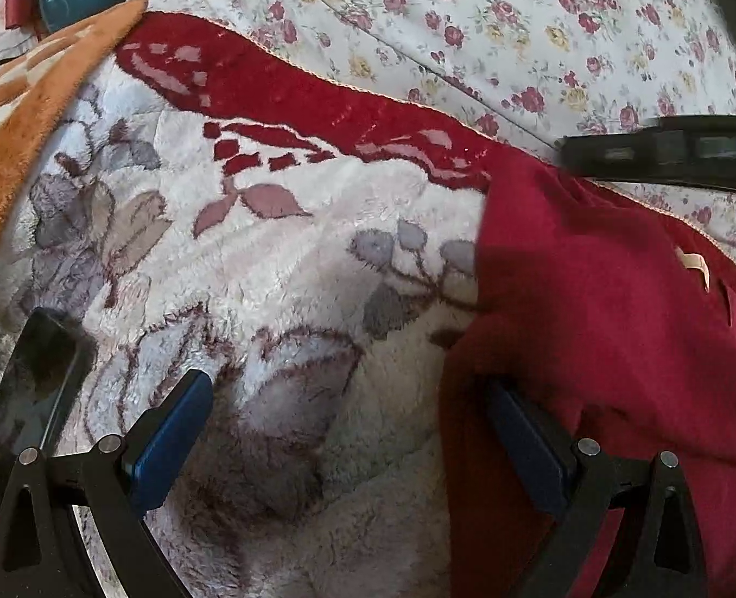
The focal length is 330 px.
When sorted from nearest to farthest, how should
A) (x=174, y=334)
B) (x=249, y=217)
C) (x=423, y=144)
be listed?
(x=174, y=334) < (x=249, y=217) < (x=423, y=144)

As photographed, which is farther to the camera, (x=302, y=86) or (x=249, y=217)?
(x=302, y=86)

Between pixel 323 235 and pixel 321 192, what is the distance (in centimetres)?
4.9

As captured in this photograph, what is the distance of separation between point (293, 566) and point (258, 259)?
0.14m

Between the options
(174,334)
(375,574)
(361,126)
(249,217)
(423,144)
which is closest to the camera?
(375,574)

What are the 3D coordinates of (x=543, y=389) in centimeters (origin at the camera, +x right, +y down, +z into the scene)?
(5.6, 2.9, 9.4)

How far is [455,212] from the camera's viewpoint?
0.19m

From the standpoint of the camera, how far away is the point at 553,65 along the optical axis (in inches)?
8.76

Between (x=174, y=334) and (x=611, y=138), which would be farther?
(x=174, y=334)

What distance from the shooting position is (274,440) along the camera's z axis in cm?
9.9

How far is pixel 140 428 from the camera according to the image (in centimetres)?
7.0

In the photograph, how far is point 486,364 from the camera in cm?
10.6

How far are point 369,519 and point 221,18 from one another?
464mm

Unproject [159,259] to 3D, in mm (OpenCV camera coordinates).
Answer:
(-118, -22, 163)

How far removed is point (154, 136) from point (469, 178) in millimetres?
239

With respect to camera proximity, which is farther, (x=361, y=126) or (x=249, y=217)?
(x=361, y=126)

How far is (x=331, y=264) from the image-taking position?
0.474ft

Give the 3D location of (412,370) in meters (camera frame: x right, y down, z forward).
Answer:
(0.018, 0.028, 0.128)

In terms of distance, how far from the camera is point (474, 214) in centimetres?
18.7

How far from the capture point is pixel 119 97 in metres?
0.17

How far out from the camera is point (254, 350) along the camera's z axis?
0.12 metres

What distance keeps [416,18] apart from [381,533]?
1.239ft

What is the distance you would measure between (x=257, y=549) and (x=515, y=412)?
3.59 inches
